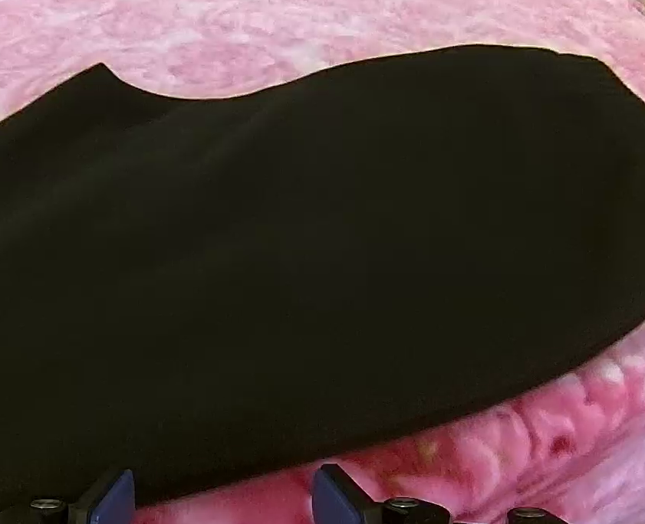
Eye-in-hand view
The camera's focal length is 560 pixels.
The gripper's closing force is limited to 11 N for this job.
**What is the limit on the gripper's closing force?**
11 N

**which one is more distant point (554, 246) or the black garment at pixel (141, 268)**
point (554, 246)

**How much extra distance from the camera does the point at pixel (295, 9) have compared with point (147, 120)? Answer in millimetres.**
246 mm

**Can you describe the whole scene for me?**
A large piece of black cloth, possibly a garment, lies spread across a pink patterned fabric. It covers most of the view and runs out of the frame at the sides. Parts of a gripper with dark fittings and bluish pads show along the bottom edge.

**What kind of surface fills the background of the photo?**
A pink, patterned, soft-looking fabric

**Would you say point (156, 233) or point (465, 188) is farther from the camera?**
point (465, 188)

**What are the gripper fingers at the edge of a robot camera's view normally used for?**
They are used to grasp and hold objects.

